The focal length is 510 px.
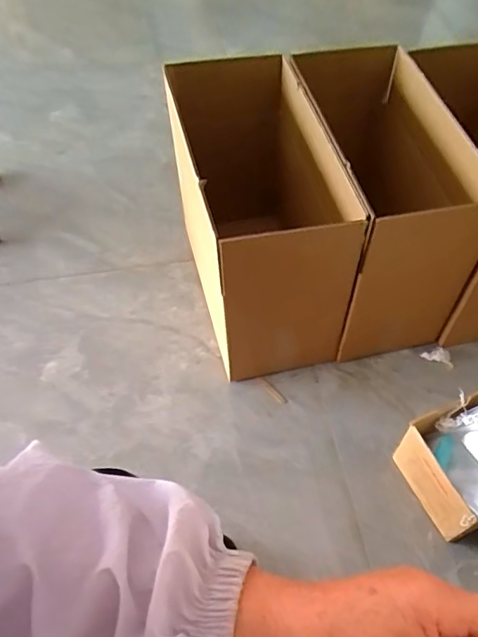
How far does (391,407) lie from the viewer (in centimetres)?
92.9

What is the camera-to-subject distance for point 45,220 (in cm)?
123.1

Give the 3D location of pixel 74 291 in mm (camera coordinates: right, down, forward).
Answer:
(-342, -52, 1129)

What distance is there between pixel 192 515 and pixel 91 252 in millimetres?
1007

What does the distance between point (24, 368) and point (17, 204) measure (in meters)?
0.463

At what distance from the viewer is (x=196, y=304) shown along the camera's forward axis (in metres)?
1.100

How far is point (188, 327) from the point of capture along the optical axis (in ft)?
3.441

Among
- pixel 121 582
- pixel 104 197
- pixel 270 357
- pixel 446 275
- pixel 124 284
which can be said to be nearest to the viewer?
pixel 121 582

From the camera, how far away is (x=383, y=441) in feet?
2.871

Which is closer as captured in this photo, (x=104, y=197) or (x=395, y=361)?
(x=395, y=361)

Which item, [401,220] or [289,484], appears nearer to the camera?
[401,220]

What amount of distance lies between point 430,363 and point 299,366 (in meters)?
0.258

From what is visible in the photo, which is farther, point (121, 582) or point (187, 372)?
point (187, 372)

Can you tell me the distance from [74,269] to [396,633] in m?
1.066

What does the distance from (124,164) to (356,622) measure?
50.73 inches

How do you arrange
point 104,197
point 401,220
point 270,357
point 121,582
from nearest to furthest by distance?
point 121,582
point 401,220
point 270,357
point 104,197

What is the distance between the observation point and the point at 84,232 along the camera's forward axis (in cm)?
124.3

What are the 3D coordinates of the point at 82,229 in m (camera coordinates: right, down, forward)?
(-0.355, -0.200, 1.246)

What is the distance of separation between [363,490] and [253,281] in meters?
0.396

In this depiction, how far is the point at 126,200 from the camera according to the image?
1.280 metres

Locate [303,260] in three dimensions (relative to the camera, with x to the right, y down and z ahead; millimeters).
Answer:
(95, -82, 750)

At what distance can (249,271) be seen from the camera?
749mm

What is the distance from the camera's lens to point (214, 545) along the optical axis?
264mm
